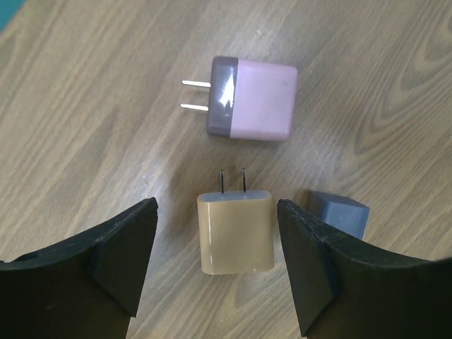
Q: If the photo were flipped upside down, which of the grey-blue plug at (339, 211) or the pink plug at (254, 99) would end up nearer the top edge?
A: the grey-blue plug
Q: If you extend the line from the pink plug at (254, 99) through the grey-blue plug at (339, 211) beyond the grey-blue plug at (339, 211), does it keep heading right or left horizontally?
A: right
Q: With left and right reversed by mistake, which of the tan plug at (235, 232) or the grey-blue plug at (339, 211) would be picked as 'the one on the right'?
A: the tan plug
